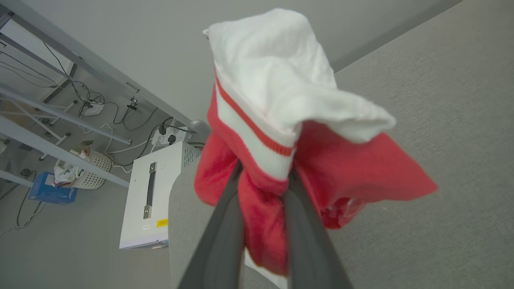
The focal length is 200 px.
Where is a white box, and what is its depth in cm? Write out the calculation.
Pixel: (143, 231)
Endpoints: (134, 248), (171, 145)
Size in the image = √((171 − 134)² + (248 − 145)²) = 109 px
Actual size ≈ 36.0 cm
Depth = focal length × actual size / size in the image = 200 × 36.0 / 109 = 66.1 cm
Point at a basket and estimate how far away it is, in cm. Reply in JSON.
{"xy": [90, 182], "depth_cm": 104.5}
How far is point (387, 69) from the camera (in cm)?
30.7
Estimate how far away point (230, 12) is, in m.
0.382
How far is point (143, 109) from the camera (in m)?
1.268
